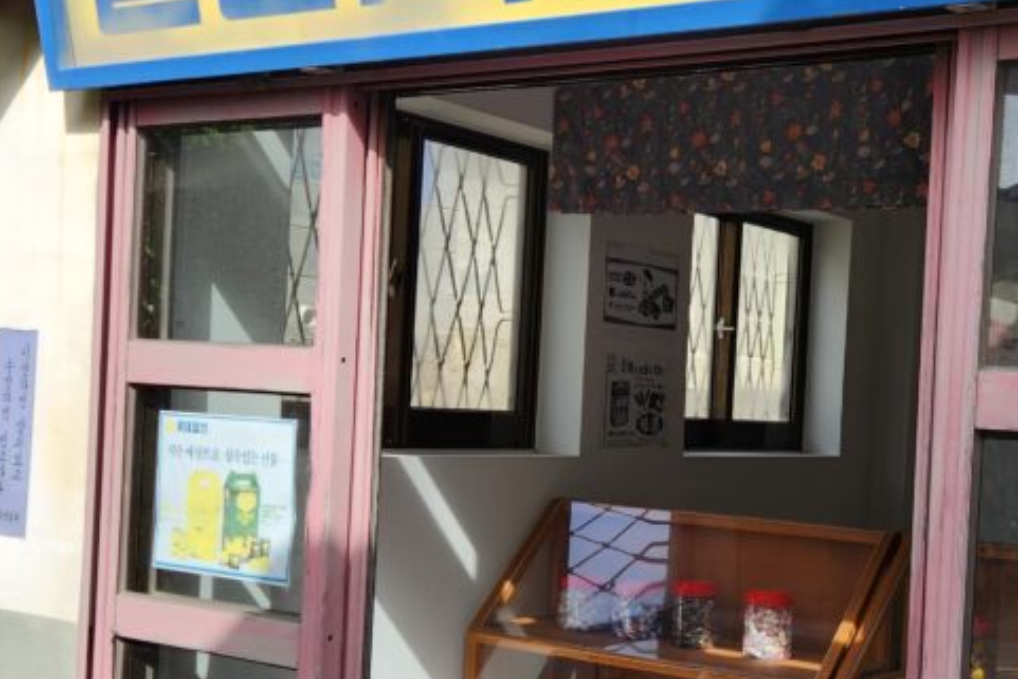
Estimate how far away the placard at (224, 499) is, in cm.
279.7
